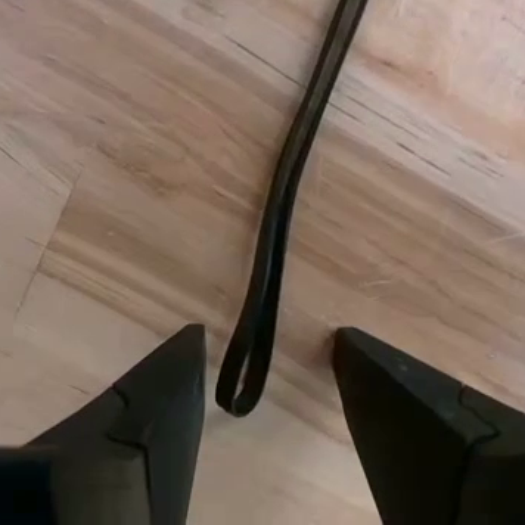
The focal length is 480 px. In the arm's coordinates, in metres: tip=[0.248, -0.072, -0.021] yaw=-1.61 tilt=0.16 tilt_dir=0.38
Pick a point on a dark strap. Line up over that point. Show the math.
Dark strap: at (273, 232)
Going straight down, the gripper lands at: (281, 341)
Error right in the image ~ -0.002 m
Error up in the image ~ 0.025 m
Image right, in the arm's axes = (cos(yaw), sin(yaw)) = (cos(-1.61), sin(-1.61)) = (-0.039, -0.999)
Image up, in the arm's axes = (-sin(yaw), cos(yaw)) = (0.999, -0.039)
Move = error right * image right + error up * image up = -0.002 * (-0.039, -0.999) + 0.025 * (0.999, -0.039) = (0.025, 0.001) m
Goal = tip + move = (0.248, -0.072) + (0.025, 0.001) = (0.273, -0.071) m
Distance to move = sqrt(0.025**2 + 0.001**2) = 0.025 m
Already lined up (within 0.02 m)? 0.025 >= 0.02, so no
